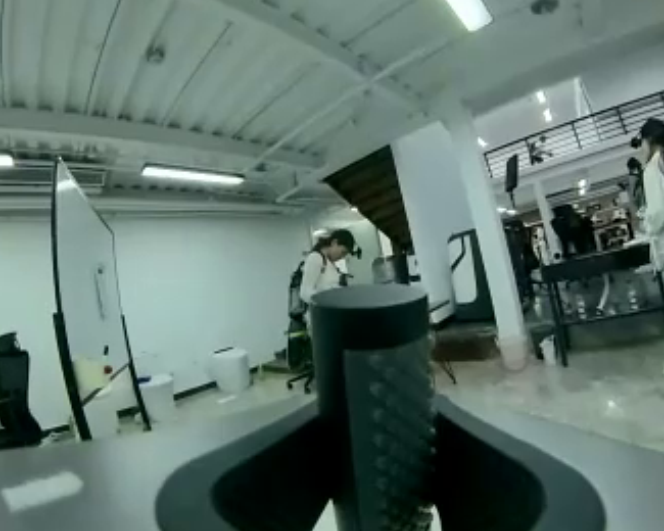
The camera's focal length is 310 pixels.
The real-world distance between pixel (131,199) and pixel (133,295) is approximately 1.2 metres.
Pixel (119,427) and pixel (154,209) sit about 2.7 metres from each other.
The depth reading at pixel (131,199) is 3.7 metres.
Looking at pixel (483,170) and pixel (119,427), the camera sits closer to pixel (483,170).
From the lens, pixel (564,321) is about 2.1 metres away.
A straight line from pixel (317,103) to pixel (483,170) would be 1.8 metres long.
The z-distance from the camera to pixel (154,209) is 3.9 metres.
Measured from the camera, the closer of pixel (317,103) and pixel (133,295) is pixel (317,103).
